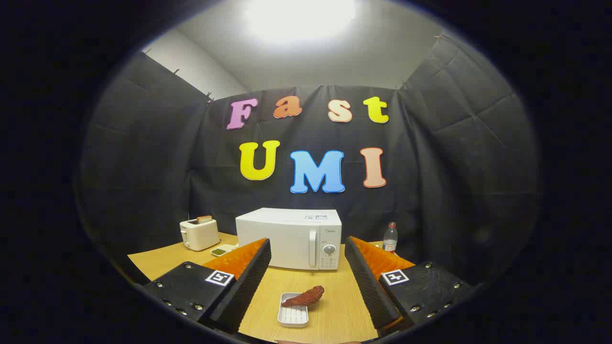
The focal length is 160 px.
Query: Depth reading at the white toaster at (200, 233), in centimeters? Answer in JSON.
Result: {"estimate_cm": 56.4}
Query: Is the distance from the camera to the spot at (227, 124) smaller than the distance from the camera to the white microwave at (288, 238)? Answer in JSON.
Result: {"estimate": false}
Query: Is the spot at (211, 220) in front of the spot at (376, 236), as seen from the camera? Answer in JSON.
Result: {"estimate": true}
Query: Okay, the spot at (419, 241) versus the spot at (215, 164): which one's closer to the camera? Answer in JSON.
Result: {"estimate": "spot at (419, 241)"}
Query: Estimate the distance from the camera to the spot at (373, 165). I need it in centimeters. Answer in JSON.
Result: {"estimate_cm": 95.2}
